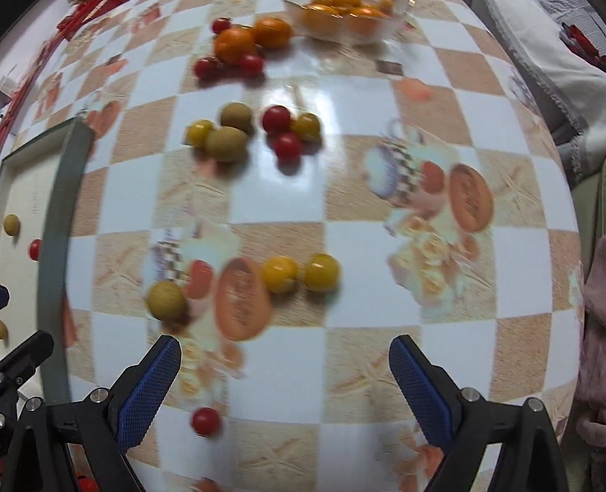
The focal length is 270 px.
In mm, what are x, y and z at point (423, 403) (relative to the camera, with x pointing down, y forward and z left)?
(51, 72, -41)

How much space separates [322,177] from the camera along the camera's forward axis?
0.17 m

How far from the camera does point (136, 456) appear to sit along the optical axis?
13.9 cm

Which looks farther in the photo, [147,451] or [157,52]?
[157,52]

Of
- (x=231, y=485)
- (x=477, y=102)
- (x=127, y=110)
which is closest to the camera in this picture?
(x=231, y=485)

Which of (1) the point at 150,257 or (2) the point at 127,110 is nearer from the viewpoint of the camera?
(1) the point at 150,257

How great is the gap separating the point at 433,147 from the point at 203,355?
0.722ft

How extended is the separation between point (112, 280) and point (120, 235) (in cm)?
3.6

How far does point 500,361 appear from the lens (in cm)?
14.1

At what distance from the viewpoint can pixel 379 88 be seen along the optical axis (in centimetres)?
18.9

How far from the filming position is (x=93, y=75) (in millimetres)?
228

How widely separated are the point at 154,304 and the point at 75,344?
0.400ft

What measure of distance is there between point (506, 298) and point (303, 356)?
15.0 centimetres

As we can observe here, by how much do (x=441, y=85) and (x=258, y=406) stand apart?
295 mm

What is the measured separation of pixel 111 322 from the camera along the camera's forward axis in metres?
0.16

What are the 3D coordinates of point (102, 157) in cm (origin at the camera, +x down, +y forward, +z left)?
(-8.9, 19.4, 18.8)

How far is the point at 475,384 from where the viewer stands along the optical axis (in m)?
0.14

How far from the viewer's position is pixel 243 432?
0.14m

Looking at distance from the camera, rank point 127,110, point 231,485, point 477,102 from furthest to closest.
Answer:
point 127,110, point 477,102, point 231,485

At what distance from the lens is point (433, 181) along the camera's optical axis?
0.17m

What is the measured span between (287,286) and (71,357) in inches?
8.45

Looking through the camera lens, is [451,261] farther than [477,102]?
No

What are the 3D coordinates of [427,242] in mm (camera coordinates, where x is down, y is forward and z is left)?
(-3, 163, -82)
